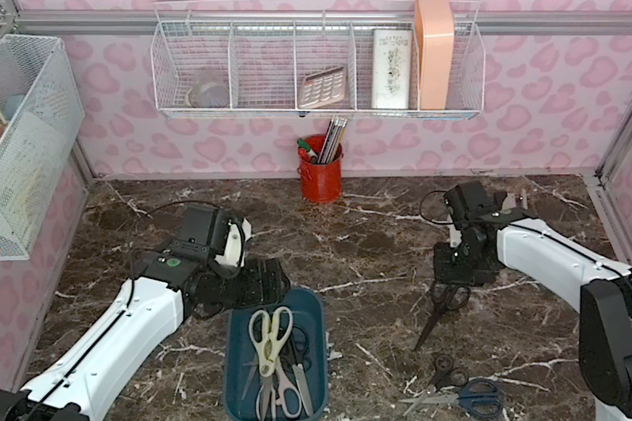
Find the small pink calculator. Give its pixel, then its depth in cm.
(322, 88), 96.1 cm
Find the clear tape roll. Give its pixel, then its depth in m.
(205, 95), 0.945 m
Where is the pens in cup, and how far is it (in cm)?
(334, 137), 113.9 cm
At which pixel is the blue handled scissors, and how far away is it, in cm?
(450, 386), 91.6 cm
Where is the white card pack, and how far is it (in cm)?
(391, 49), 93.4 cm
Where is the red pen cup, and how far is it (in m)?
(319, 183), 1.174 m
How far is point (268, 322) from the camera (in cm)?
95.5
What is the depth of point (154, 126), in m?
1.18
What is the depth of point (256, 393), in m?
0.90
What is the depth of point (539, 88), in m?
1.11
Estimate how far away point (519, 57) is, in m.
1.05
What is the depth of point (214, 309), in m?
0.79
